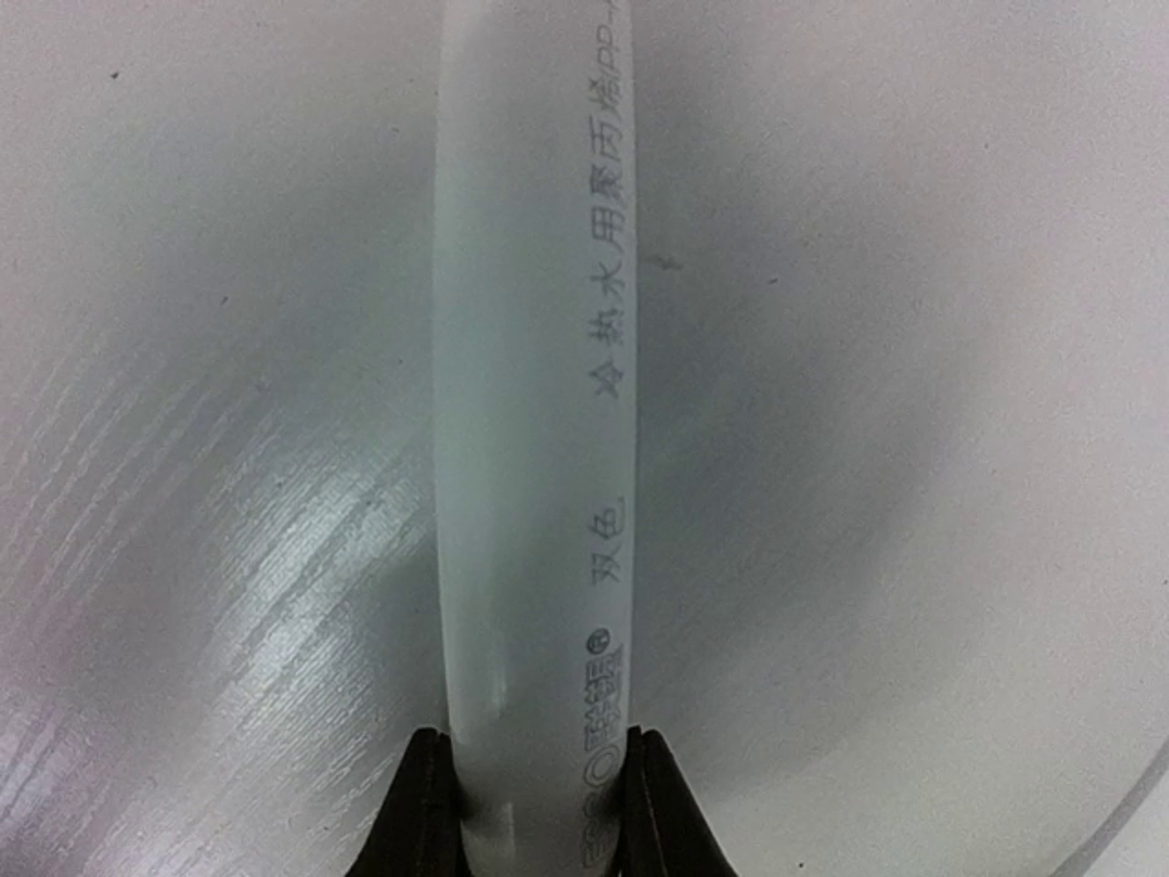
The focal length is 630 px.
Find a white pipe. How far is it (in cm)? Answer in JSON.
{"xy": [530, 364], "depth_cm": 7.1}
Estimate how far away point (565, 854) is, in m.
0.08
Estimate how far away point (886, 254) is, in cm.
9.9
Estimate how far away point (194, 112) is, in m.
0.08
